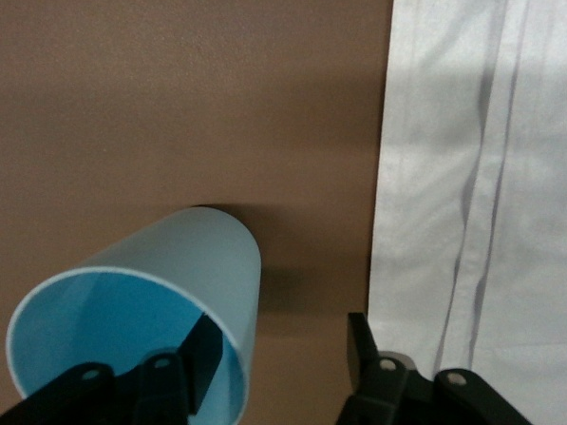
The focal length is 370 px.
Input: What lateral and vertical jog brings the TCP onto the line toward the cloth at (513, 159)?
Output: 10.4 cm to the right, 8.1 cm up
Input: What is the depth gap between the gripper fingertips and the cloth at (513, 159), along the approach direction only?
Output: 0.9 cm
Input: Say whether the light-blue cup at (190, 264) is less than 2.8 cm from the pincer tips. (yes/no)
Output: no
